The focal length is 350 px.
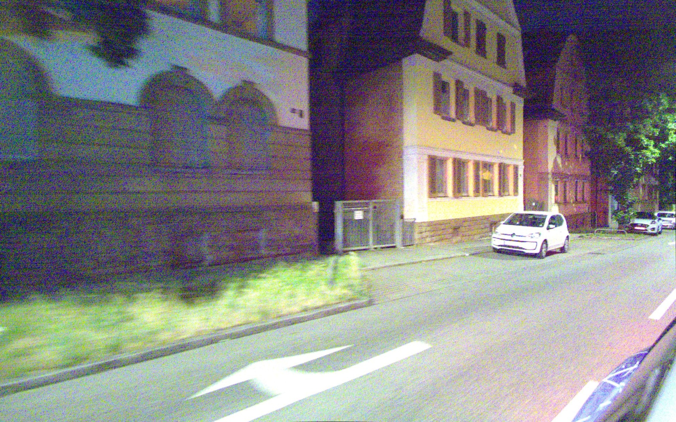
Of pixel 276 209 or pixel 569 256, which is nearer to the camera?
pixel 276 209

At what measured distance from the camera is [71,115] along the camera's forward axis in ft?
19.9

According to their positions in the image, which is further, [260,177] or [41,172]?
[260,177]

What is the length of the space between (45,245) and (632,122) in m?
30.8

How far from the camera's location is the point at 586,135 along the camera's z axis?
2561 centimetres

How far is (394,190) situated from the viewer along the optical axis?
1349cm

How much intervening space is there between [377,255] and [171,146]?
592 centimetres

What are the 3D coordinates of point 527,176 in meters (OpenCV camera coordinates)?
(12.25, -1.83, 22.04)

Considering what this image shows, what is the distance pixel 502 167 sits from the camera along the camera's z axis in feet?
54.9

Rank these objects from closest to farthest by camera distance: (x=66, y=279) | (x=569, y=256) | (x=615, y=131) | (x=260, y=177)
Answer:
1. (x=66, y=279)
2. (x=260, y=177)
3. (x=569, y=256)
4. (x=615, y=131)

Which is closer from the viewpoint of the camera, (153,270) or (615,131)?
(153,270)

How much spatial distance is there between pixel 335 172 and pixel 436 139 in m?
4.84

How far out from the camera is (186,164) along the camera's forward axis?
296 inches

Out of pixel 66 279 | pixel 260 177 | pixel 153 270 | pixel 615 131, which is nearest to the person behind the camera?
pixel 66 279

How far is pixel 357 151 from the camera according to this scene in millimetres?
14941

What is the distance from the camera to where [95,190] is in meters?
6.35

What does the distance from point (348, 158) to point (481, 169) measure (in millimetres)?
5902

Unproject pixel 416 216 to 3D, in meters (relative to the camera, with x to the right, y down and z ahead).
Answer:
(3.00, 0.34, 12.65)

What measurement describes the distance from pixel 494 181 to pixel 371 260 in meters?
10.5

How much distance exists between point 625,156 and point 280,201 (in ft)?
69.9

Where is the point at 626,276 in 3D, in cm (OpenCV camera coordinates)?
(667, 154, 796)

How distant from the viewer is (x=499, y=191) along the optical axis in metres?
16.8

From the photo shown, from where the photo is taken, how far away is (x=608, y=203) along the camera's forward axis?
30997 mm
